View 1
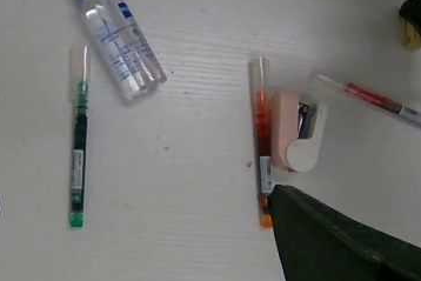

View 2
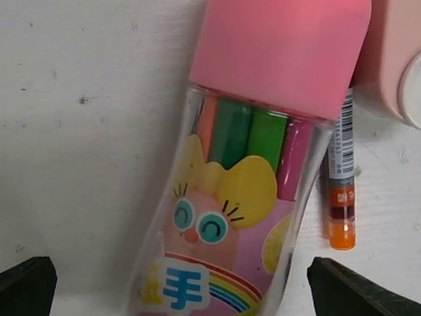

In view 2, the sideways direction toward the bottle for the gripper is right.
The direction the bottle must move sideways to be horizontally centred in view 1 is right.
